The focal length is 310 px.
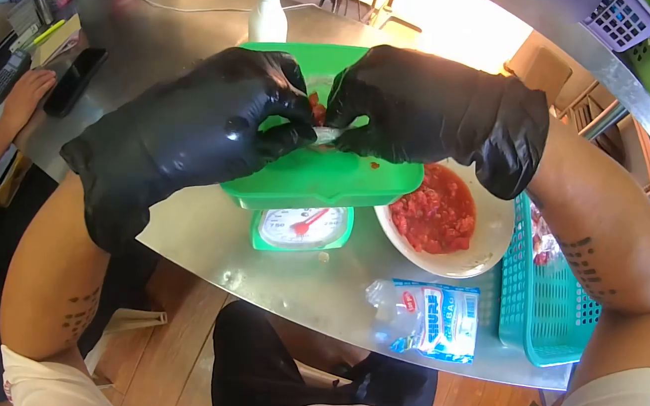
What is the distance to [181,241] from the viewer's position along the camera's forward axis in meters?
0.376

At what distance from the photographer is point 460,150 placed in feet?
0.517

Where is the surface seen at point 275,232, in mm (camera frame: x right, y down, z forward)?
(-56, 33, 345)

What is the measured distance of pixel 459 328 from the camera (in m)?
0.356

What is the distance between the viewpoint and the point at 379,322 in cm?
37.1

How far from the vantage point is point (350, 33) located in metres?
0.565

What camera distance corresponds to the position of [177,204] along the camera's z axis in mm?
387

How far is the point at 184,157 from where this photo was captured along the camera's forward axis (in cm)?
14.4

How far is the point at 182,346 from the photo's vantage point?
3.208ft

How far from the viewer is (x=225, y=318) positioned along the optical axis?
2.042ft

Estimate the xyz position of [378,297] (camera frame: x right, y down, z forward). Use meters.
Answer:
(0.067, 0.119, 0.370)

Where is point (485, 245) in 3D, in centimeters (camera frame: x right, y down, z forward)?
(22.2, 6.1, 38.0)
